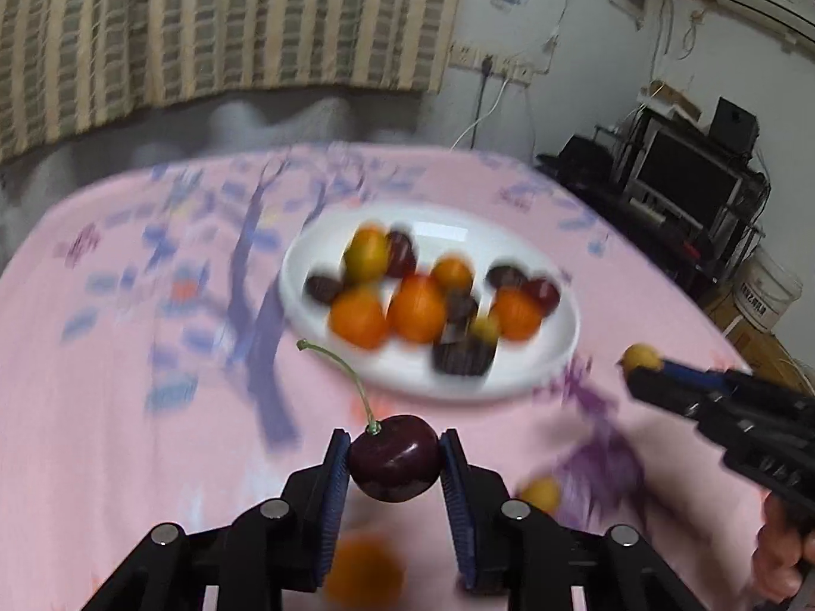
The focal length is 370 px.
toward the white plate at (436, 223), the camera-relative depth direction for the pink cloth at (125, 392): farther
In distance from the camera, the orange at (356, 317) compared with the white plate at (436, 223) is closer.
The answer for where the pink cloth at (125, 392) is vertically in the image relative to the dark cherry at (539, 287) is down.
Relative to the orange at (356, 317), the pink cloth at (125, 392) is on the left in the image.
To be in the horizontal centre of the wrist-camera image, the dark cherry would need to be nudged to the left.
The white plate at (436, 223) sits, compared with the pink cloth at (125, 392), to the right in the photo.
